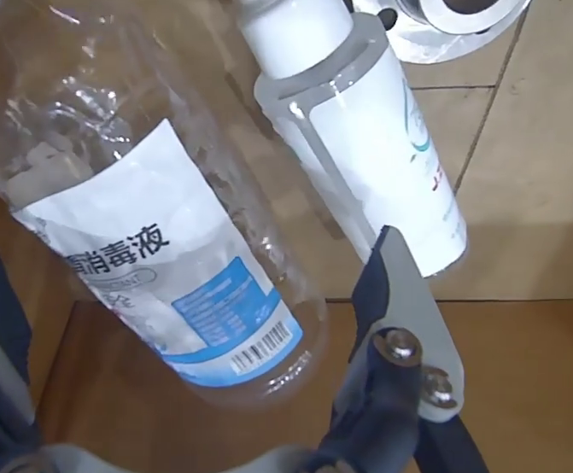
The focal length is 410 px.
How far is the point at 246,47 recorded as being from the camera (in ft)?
0.445

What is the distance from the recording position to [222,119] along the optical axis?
15.0cm

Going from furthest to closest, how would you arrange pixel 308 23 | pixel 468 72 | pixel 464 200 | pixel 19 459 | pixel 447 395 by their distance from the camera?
pixel 464 200
pixel 468 72
pixel 308 23
pixel 447 395
pixel 19 459

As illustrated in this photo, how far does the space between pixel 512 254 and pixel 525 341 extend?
0.043m

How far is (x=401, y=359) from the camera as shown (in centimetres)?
9.1

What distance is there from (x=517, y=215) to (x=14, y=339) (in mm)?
199

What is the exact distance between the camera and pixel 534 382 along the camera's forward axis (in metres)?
0.206

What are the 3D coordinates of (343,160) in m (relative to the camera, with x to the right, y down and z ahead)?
(0.018, -0.024, 0.136)

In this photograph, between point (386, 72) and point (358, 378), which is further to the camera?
point (386, 72)

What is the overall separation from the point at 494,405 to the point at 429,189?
0.350ft

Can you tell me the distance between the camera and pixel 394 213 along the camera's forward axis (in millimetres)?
149

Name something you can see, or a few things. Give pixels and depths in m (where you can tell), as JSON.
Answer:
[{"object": "white spray bottle", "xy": [359, 118], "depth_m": 0.127}, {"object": "clear bottle", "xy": [97, 143]}]

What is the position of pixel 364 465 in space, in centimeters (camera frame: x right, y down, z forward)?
(1.2, 3.7, 7.1)

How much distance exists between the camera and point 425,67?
152mm

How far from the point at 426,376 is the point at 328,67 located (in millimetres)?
83

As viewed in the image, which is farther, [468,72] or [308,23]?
[468,72]

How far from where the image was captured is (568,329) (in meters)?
0.229

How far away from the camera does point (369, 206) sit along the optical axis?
0.148 m
